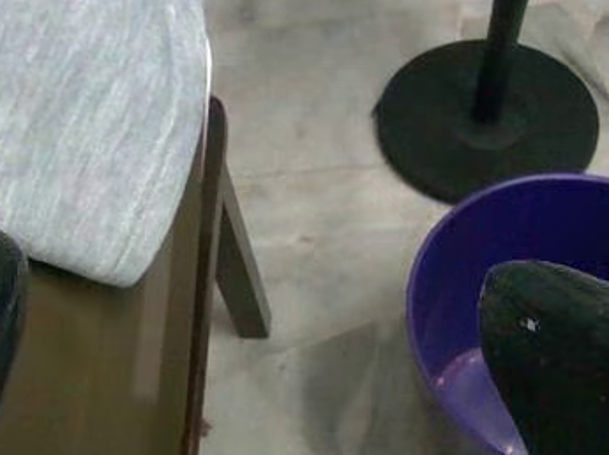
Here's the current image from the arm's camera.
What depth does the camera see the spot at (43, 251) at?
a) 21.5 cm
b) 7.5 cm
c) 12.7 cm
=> a
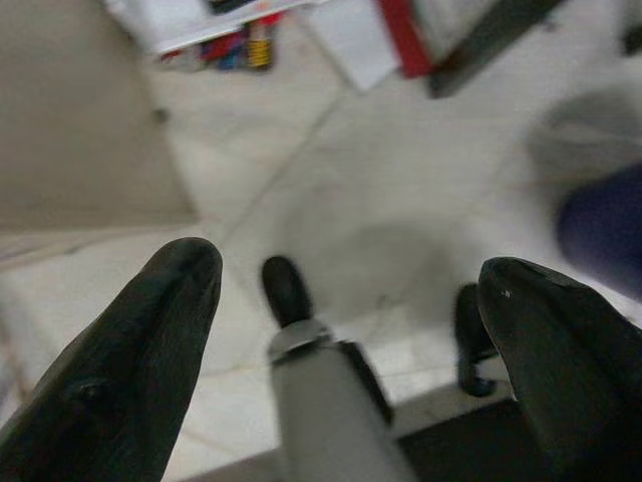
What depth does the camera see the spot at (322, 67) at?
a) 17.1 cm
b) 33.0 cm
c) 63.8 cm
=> c
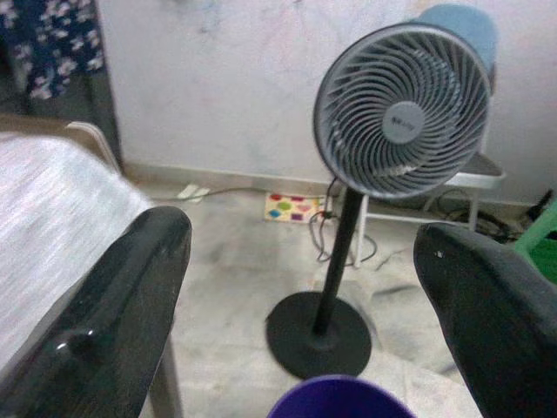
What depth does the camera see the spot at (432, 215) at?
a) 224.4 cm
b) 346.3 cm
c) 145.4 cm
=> c
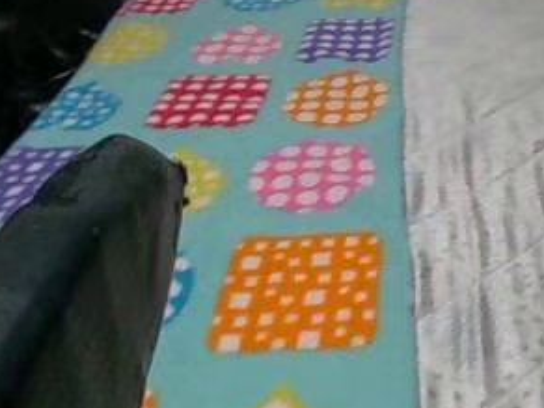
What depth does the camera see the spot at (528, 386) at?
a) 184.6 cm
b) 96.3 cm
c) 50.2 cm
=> c
